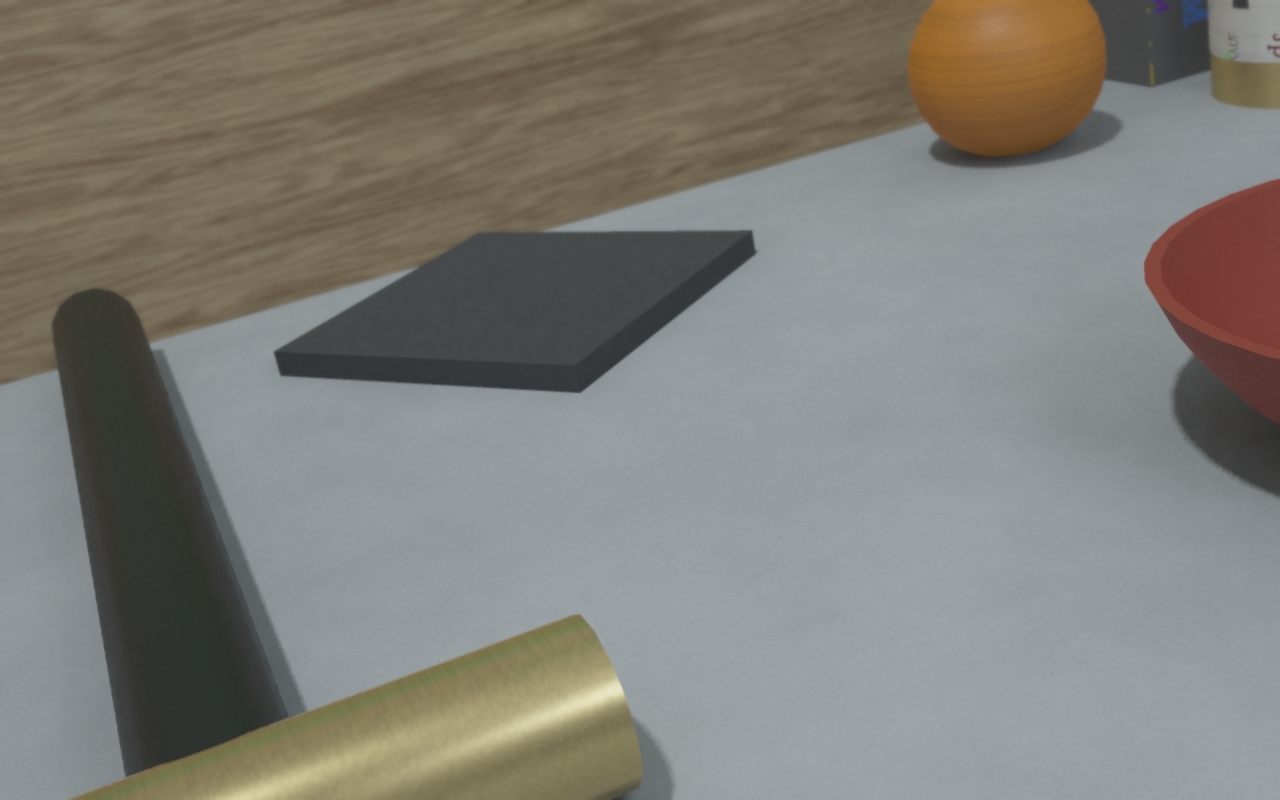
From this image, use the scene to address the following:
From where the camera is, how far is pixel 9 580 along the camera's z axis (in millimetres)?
333

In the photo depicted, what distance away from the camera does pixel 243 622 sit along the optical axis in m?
0.255

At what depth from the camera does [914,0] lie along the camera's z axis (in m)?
0.928

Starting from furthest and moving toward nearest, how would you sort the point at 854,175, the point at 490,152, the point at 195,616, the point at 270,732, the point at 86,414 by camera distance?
the point at 490,152 → the point at 854,175 → the point at 86,414 → the point at 195,616 → the point at 270,732

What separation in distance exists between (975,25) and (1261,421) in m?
0.207

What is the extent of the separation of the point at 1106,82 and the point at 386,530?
0.359 m

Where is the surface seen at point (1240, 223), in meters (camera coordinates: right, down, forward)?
(0.123, -0.036, 0.317)

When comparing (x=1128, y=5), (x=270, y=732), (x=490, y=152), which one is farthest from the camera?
(x=490, y=152)

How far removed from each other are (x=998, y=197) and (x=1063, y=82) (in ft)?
0.138

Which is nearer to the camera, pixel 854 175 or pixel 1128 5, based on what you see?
pixel 854 175

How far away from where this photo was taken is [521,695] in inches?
8.30

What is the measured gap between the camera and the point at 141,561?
0.269 meters

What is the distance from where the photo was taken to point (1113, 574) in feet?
0.845

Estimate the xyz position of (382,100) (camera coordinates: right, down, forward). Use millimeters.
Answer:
(-138, -160, 825)

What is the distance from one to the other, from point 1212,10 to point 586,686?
39.0 cm

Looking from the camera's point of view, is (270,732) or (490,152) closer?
(270,732)

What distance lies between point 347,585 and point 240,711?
0.273 ft

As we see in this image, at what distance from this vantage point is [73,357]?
39.5 centimetres

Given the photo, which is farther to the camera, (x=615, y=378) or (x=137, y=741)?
(x=615, y=378)

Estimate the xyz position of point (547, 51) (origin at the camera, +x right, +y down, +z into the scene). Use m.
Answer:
(-0.051, -0.192, 0.852)

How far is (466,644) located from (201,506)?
2.60 inches

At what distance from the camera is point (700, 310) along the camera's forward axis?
0.414 metres

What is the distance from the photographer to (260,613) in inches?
11.76
